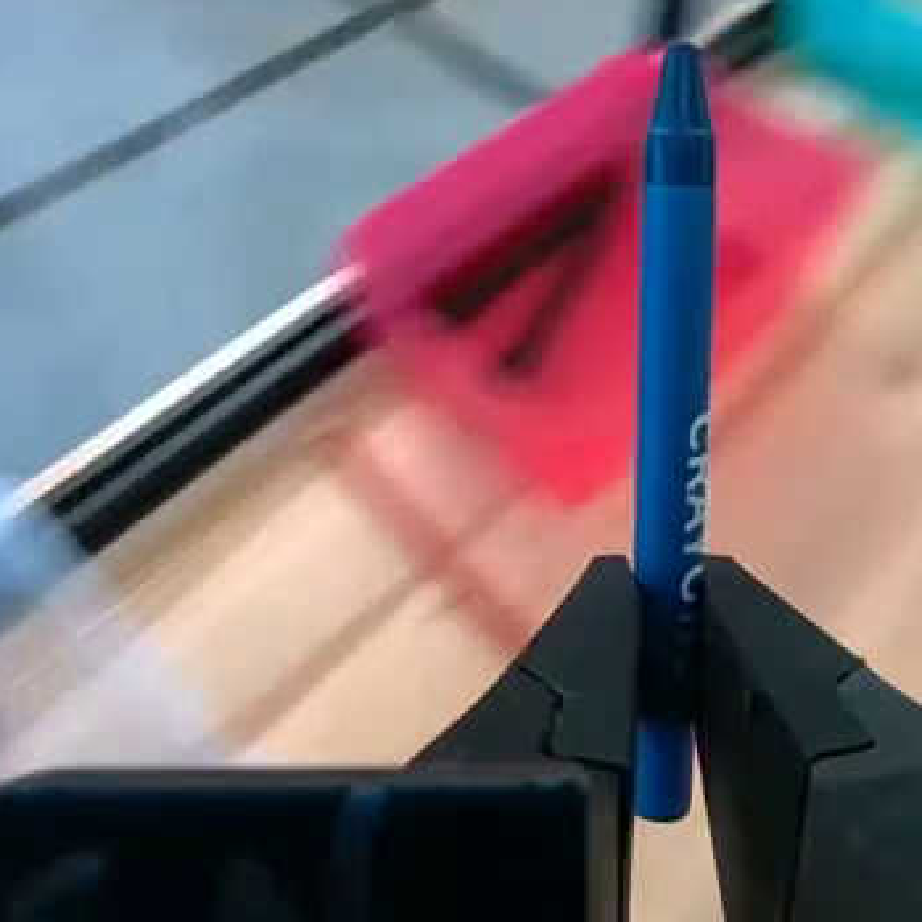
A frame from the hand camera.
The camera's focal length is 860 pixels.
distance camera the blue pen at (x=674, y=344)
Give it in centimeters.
8.8 centimeters
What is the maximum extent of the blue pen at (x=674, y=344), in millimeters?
83 millimeters
